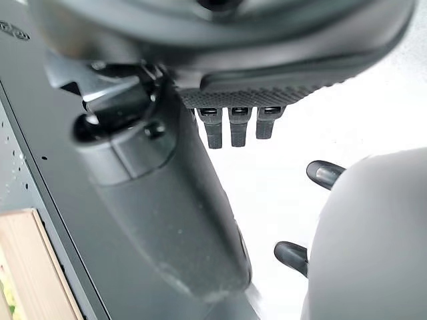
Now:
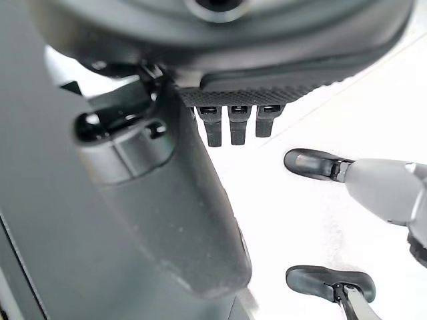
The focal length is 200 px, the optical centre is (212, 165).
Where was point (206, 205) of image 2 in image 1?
on the gripper
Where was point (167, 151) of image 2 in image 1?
moved
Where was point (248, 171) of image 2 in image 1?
[227, 172]
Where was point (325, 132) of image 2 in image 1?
[278, 131]
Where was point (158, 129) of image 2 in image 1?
on the gripper
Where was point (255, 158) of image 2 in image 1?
[230, 161]
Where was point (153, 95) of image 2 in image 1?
on the gripper
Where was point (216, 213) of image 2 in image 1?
on the gripper
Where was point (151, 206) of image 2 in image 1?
on the gripper
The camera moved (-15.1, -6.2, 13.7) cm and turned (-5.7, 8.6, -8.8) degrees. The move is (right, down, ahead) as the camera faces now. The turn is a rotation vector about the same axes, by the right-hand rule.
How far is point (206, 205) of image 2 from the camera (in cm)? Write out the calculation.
Same point in image 1: it moves with the camera, so can't triangulate
Depth ≈ 7.2 cm
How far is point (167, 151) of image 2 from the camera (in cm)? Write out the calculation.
Same point in image 1: it moved, so can't triangulate
Depth ≈ 5.6 cm
